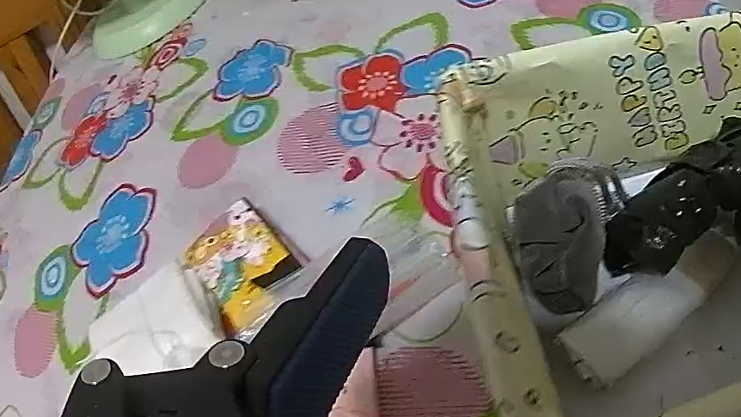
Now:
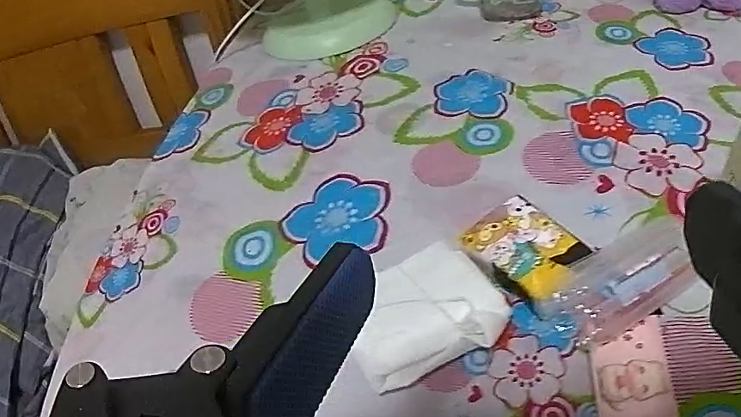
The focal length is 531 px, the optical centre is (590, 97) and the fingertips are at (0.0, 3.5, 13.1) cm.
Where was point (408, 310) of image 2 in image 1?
[131, 343]
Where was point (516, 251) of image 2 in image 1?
[222, 272]
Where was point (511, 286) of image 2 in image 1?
[218, 315]
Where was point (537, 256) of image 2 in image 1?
[239, 278]
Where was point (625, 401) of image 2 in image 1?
out of view
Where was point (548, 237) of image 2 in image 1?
[258, 251]
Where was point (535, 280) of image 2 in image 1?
[234, 309]
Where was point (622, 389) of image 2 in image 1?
out of view
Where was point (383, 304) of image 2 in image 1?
[116, 337]
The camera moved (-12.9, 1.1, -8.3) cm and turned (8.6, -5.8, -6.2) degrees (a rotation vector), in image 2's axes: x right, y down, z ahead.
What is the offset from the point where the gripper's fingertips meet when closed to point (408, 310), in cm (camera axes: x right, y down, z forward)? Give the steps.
Match in image 1: (131, 343)
Lens distortion: too large to triangulate
Depth by eye ~ 25.1 cm
Right of the camera ~ -9.6 cm
Down from the camera ~ 11.2 cm
From the fingertips = (right, down, depth) - fingertips = (-9.6, 11.2, 25.1) - (0.0, 3.5, 13.1) = (-9.6, 7.7, 12.0) cm
If I closed now, would that point be between the fingertips? no
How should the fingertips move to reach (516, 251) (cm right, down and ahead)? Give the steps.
Match in image 1: (222, 272)
Lens distortion: too large to triangulate
Depth by eye ~ 29.3 cm
Right of the camera ~ -4.3 cm
Down from the camera ~ 8.8 cm
From the fingertips = (right, down, depth) - fingertips = (-4.3, 8.8, 29.3) - (0.0, 3.5, 13.1) = (-4.3, 5.3, 16.2) cm
If I closed now, would that point be between the fingertips? no
